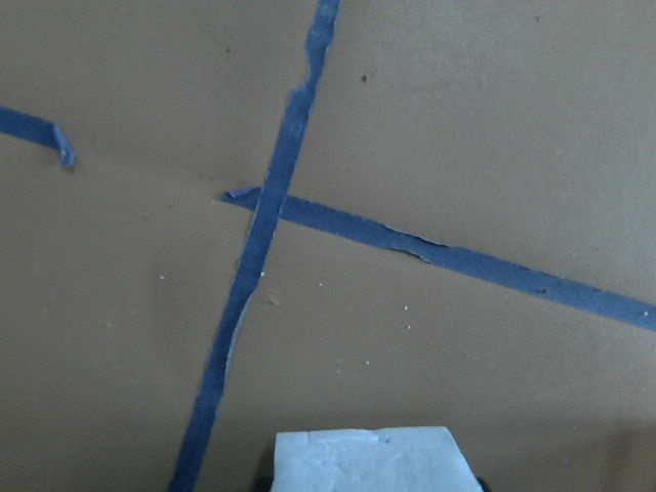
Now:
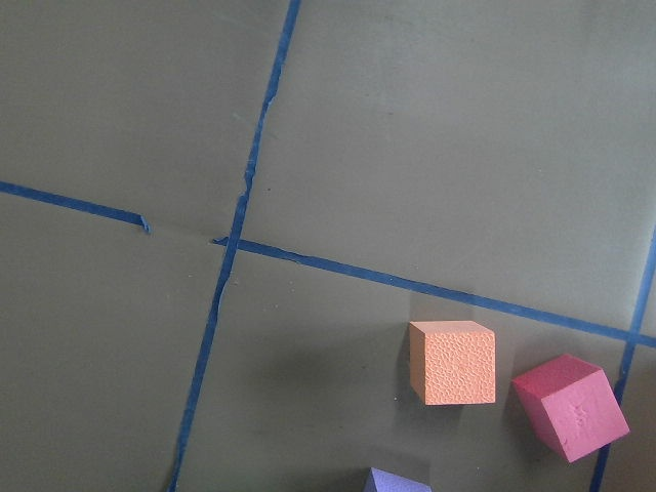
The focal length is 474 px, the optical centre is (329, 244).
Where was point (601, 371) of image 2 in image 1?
out of view
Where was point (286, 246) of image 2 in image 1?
[398, 219]
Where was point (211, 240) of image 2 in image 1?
[220, 194]
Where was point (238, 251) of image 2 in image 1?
[282, 225]
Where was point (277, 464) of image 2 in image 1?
out of view
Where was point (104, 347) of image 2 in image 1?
out of view
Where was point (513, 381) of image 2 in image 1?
out of view
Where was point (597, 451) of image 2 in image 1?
out of view
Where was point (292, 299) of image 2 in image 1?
[406, 349]
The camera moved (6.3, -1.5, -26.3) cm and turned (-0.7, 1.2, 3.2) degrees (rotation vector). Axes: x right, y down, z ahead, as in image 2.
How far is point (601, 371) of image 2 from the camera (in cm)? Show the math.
Match in image 1: out of view, so can't triangulate
Depth ≈ 40.2 cm
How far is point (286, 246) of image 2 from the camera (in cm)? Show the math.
Match in image 1: (398, 219)
Lens distortion: small
With the camera's turn undone = (398, 219) rotated by (0.7, -1.2, -3.2) degrees = (386, 210)
Parallax in x = 386 - 286 = 100 px
Pixels from centre = 386 - 329 = 57 px
Depth = (focal length × move right - pixels from centre × move ahead) / parallax = (474 × 6.3 - 57 × (-26.3)) / 100 = (2986.2 - (-1499.1)) / 100 = 4485.3 / 100 = 44.9 cm
